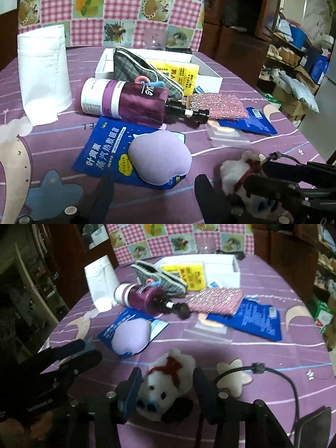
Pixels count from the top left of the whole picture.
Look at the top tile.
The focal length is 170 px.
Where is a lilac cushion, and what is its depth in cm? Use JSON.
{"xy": [159, 160], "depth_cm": 17.2}
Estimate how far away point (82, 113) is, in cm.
25.5
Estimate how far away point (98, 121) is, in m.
0.235
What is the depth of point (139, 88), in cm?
22.0
